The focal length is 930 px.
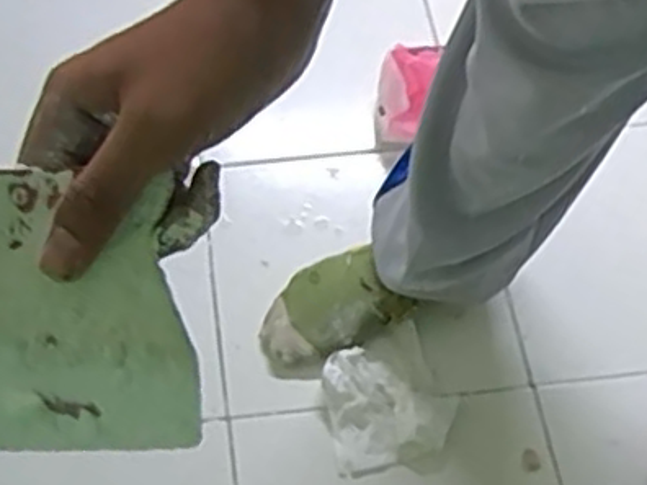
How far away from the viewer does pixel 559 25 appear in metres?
0.662

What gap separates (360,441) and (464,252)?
0.204 metres

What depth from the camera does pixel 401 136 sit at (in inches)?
41.94

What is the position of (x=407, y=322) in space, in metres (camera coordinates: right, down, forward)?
(0.084, 0.081, 0.943)

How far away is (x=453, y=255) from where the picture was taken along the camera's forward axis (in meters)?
0.860

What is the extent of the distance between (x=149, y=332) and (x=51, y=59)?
92.4cm

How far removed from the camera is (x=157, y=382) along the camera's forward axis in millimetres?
336

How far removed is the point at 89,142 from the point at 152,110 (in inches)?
1.39

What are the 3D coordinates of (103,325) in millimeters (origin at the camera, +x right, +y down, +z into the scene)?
(-80, 30, 333)

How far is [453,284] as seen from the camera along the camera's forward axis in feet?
2.910

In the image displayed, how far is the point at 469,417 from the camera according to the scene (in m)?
0.906

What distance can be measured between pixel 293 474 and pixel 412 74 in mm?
447

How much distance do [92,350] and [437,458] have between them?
60.8 centimetres

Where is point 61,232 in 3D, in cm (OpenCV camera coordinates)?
(-9.2, -0.3, 32.1)

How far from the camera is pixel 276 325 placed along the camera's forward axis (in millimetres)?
931

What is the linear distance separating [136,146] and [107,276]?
5.0 cm

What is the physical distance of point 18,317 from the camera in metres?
0.331

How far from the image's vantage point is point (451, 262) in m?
0.865
